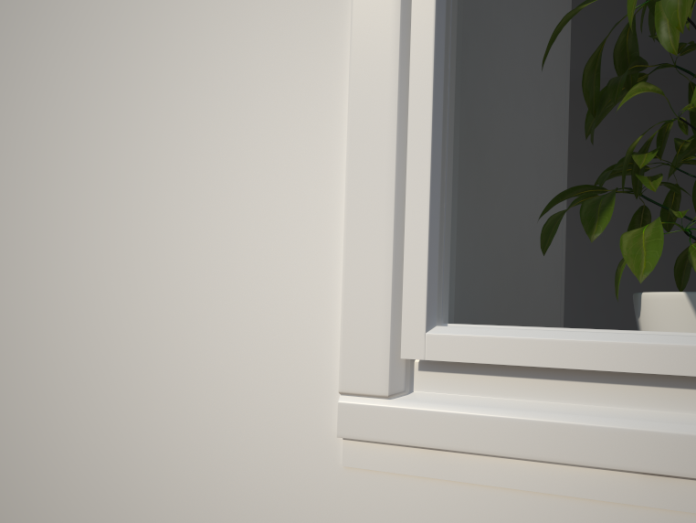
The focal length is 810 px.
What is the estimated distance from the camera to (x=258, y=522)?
0.62 m

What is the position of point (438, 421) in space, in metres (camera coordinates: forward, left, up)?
(0.54, -0.06, -0.11)

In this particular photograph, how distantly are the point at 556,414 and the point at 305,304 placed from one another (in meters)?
0.21

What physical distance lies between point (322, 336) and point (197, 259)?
135 mm

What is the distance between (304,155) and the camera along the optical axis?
619 mm

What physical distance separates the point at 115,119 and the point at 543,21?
0.65m

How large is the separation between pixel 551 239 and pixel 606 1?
3.95 meters

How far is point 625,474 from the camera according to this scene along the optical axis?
0.48 metres

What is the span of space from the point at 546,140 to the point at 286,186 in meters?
0.62

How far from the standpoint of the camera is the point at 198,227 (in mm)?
666

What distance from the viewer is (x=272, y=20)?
0.64m

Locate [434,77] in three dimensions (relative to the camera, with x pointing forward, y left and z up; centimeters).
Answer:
(56, -6, 13)

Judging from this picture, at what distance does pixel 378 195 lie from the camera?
577mm

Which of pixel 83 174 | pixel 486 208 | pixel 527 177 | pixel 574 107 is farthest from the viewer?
pixel 574 107

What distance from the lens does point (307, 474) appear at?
1.96 ft

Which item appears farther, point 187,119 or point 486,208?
point 486,208

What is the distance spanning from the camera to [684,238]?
16.9ft

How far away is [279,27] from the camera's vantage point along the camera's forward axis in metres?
0.64

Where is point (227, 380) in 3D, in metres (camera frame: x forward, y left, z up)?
(0.64, 0.09, -0.09)

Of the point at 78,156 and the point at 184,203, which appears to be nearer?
the point at 184,203

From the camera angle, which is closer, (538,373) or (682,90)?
(538,373)

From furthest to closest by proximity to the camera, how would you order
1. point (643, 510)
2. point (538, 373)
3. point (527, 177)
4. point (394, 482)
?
point (527, 177) → point (394, 482) → point (538, 373) → point (643, 510)

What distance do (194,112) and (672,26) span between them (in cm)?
38
